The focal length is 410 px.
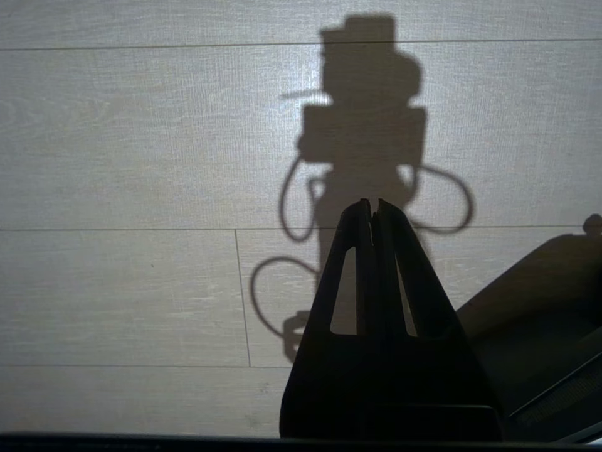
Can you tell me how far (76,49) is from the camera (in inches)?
17.16

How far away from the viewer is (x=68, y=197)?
493mm

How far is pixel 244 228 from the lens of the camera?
1.576 ft

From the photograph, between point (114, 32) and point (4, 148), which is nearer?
point (114, 32)

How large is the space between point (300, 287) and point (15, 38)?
0.394m

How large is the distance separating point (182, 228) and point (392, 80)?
0.287m

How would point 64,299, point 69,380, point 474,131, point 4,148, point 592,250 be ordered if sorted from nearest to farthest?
1. point 474,131
2. point 592,250
3. point 4,148
4. point 64,299
5. point 69,380

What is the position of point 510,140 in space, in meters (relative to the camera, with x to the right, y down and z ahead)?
(0.224, -0.091, 0.417)

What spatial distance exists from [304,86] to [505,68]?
0.670ft

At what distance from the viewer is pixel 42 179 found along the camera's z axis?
0.489 meters

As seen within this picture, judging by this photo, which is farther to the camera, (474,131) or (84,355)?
(84,355)

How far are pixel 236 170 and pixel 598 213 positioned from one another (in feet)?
1.344

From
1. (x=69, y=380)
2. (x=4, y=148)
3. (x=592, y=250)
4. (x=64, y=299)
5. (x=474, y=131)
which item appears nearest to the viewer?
(x=474, y=131)

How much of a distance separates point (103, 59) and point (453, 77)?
0.357 metres

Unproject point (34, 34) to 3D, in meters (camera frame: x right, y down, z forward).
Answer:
(-0.267, -0.193, 0.436)

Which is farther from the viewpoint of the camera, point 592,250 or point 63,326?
point 63,326

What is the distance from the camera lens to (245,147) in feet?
1.475

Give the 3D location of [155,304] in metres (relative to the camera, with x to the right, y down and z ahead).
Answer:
(-0.182, 0.099, 0.529)

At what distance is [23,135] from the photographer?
0.474 metres

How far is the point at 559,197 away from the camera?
0.431m

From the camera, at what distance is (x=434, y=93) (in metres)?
0.410

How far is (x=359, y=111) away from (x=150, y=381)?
0.452m

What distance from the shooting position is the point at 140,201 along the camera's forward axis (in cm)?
48.4
